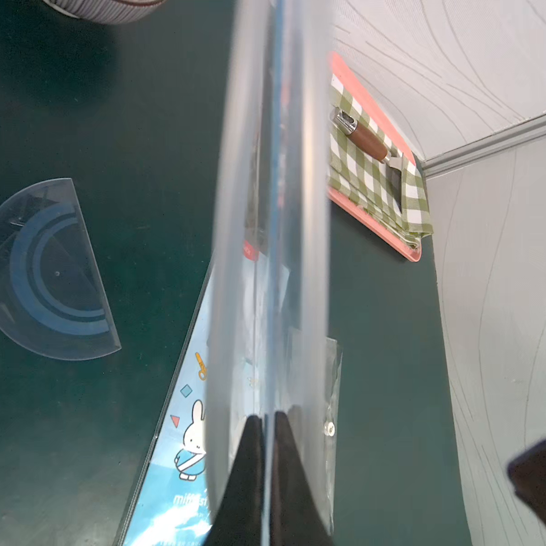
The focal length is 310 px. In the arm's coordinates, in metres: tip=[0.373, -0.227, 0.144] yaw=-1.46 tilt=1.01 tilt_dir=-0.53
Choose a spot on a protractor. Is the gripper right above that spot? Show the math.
Protractor: at (47, 269)
Going straight down, the gripper lands at: (113, 397)
Gap right in the picture ≈ -0.045 m
Gap up in the picture ≈ 0.067 m
Picture right, in the arm's axes = (cos(yaw), sin(yaw)) = (cos(-1.46), sin(-1.46)) = (0.111, -0.994)
Picture up, in the arm's axes = (-sin(yaw), cos(yaw)) = (0.994, 0.111)
Move = gap right · picture right + gap up · picture up = -0.045 · (0.111, -0.994) + 0.067 · (0.994, 0.111) = (0.062, 0.052) m
Goal = tip + move = (0.373, -0.227) + (0.062, 0.052) = (0.435, -0.175) m
Distance to move = √(0.062² + 0.052²) = 0.081 m
Lined up (within 0.02 m)? 0.081 ≥ 0.02, so no
